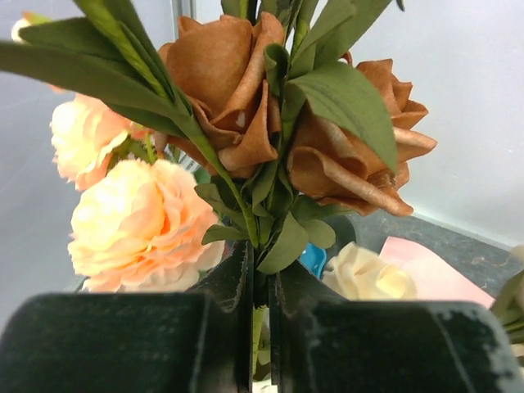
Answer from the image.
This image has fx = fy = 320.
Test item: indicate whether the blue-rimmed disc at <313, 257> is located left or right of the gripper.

My answer: right.

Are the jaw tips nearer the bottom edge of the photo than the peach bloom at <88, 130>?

Yes.

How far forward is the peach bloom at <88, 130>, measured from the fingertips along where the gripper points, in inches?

Estimated 1.8 in.

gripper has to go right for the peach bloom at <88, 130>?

No.

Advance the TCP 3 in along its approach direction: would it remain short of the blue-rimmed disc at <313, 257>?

Yes.

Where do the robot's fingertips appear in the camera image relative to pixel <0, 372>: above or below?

The robot's fingertips appear above pixel <0, 372> in the camera image.

